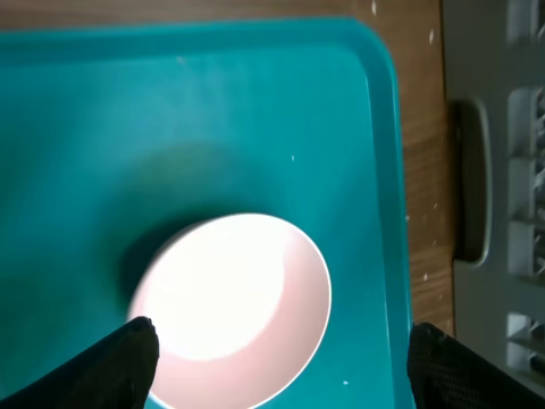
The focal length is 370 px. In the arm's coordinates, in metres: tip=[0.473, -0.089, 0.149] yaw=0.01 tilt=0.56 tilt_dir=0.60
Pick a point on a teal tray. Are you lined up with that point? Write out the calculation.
Teal tray: at (109, 135)
Spot straight below the gripper: (179, 236)
Offset right in the image ≈ -0.030 m
Offset up in the image ≈ 0.053 m
Image right, in the arm's axes = (cos(yaw), sin(yaw)) = (cos(0.01), sin(0.01)) = (1.000, 0.010)
Image up, in the arm's axes = (-sin(yaw), cos(yaw)) = (-0.010, 1.000)
Move = offset right × image right + offset up × image up = -0.030 × (1.000, 0.010) + 0.053 × (-0.010, 1.000) = (-0.031, 0.053) m
Target = tip + move = (0.473, -0.089) + (-0.031, 0.053) = (0.442, -0.036) m
Length of the move = √((-0.031)² + 0.053²) = 0.061 m
Lined up (within 0.02 m)? 0.061 ≥ 0.02, so no
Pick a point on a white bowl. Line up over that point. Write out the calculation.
White bowl: at (233, 294)
Spot straight below the gripper: (179, 236)
Offset right in the image ≈ 0.039 m
Offset up in the image ≈ -0.048 m
Image right, in the arm's axes = (cos(yaw), sin(yaw)) = (cos(0.01), sin(0.01)) = (1.000, 0.010)
Image up, in the arm's axes = (-sin(yaw), cos(yaw)) = (-0.010, 1.000)
Move = offset right × image right + offset up × image up = 0.039 × (1.000, 0.010) + (-0.048) × (-0.010, 1.000) = (0.039, -0.048) m
Target = tip + move = (0.473, -0.089) + (0.039, -0.048) = (0.512, -0.137) m
Length of the move = √(0.039² + (-0.048)²) = 0.062 m
Lined up before the move (within 0.02 m)? 0.062 ≥ 0.02, so no
